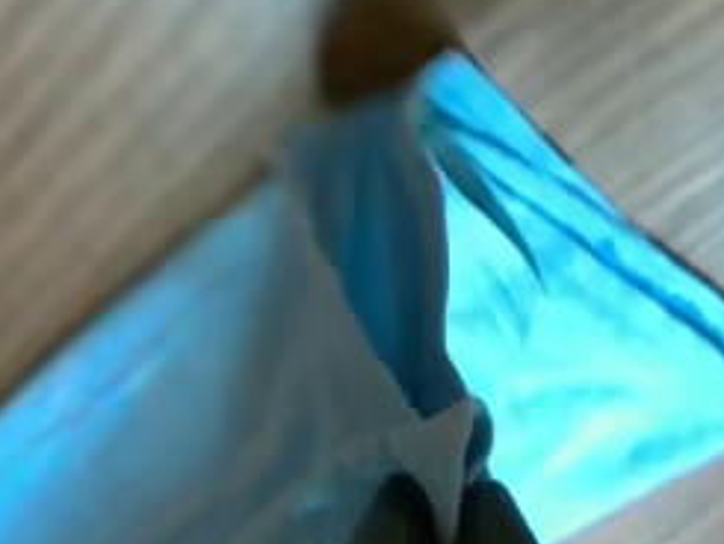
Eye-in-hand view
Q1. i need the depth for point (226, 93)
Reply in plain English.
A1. From the viewpoint of this photo, point (226, 93) is 23 centimetres away.

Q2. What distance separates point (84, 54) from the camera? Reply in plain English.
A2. Point (84, 54) is at a depth of 22 centimetres.

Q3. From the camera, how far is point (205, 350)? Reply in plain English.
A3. The range from the camera to point (205, 350) is 26 centimetres.

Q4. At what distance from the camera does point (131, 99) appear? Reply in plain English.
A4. The z-distance from the camera to point (131, 99) is 23 centimetres.

